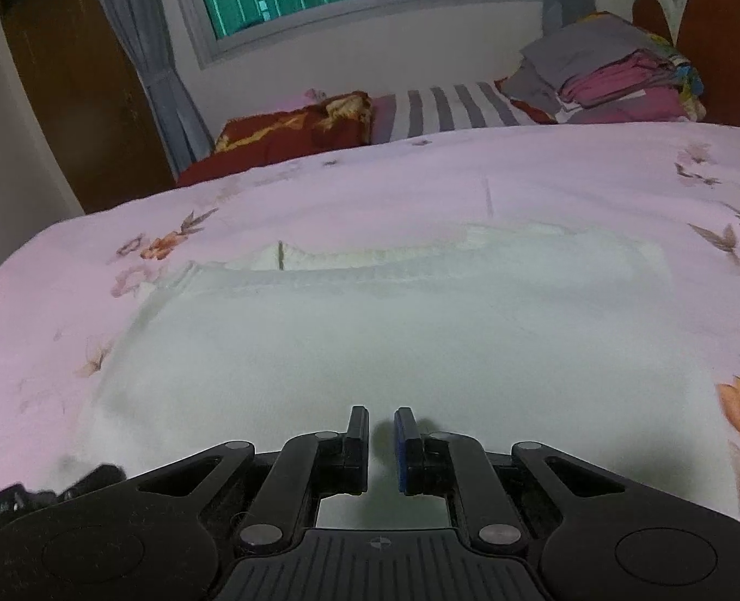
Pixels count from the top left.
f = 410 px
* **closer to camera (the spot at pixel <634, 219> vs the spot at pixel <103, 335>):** the spot at pixel <634, 219>
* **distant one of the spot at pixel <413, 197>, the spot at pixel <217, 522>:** the spot at pixel <413, 197>
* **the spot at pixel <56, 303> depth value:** 377 millimeters
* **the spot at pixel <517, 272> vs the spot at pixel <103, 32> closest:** the spot at pixel <517, 272>
